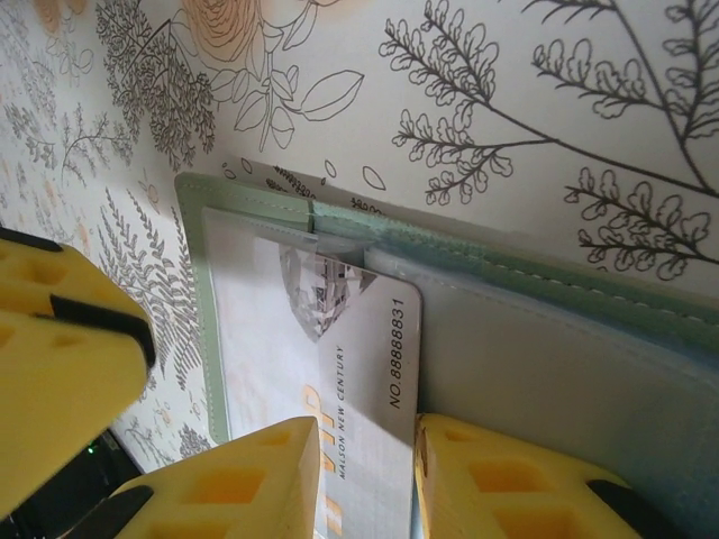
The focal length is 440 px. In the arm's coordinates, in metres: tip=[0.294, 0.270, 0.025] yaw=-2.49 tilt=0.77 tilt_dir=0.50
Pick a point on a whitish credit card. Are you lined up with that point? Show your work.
Whitish credit card: at (338, 349)
Spot straight below the gripper: (384, 424)
Offset right in the image ≈ -0.014 m
Offset up in the image ≈ 0.013 m
Image right, in the arm's axes = (cos(yaw), sin(yaw)) = (cos(-2.49), sin(-2.49)) = (-0.795, -0.606)
Image up, in the arm's axes = (-sin(yaw), cos(yaw)) = (0.606, -0.795)
Move = offset right × image right + offset up × image up = -0.014 × (-0.795, -0.606) + 0.013 × (0.606, -0.795) = (0.019, -0.002) m
New position = tip + move = (0.294, 0.270) + (0.019, -0.002) = (0.313, 0.268) m
Distance to move = √(0.019² + (-0.002)²) = 0.019 m
Lined up (within 0.02 m)? 0.019 < 0.02, so yes
